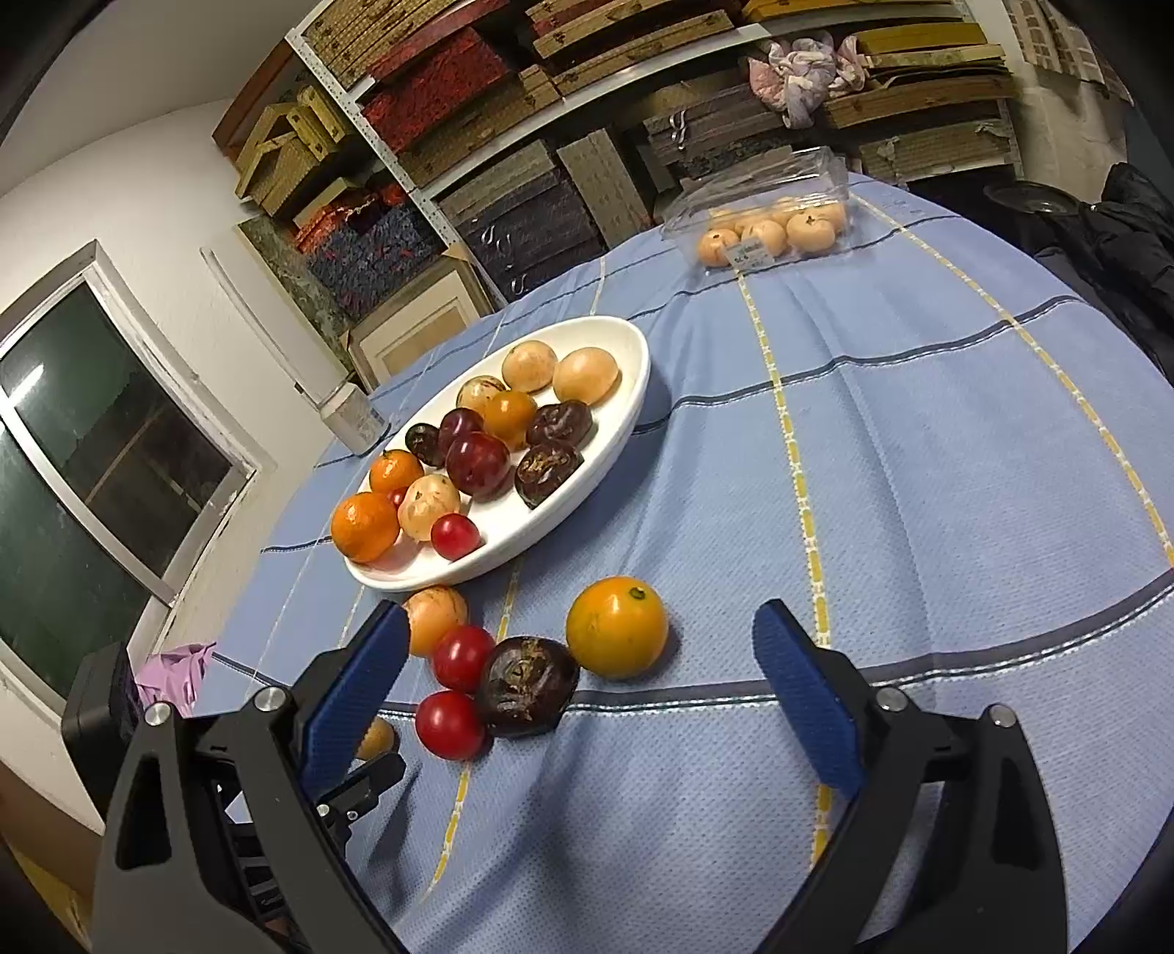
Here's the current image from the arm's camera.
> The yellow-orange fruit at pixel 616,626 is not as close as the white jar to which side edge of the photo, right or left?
left
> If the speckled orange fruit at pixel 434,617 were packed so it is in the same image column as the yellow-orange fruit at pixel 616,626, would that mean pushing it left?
no
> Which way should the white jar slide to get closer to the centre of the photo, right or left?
right
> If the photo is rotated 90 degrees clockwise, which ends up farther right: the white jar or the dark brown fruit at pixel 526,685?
the white jar
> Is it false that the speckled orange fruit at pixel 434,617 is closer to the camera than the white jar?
no
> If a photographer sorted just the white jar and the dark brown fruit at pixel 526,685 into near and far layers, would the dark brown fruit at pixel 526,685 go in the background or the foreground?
the foreground
